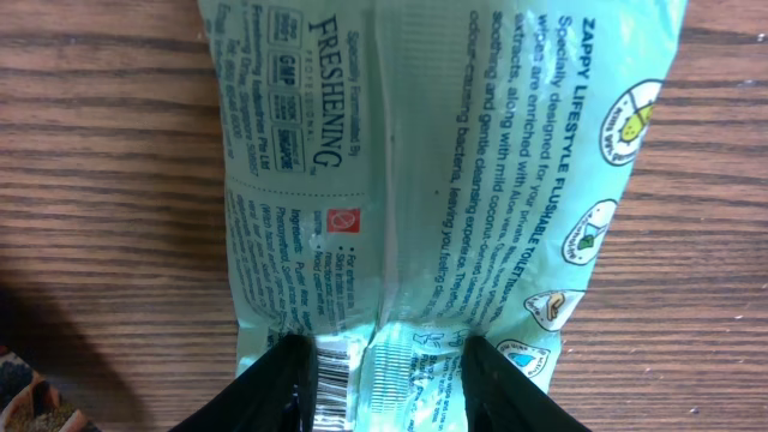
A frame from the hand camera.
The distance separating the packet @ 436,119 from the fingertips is 6 cm.
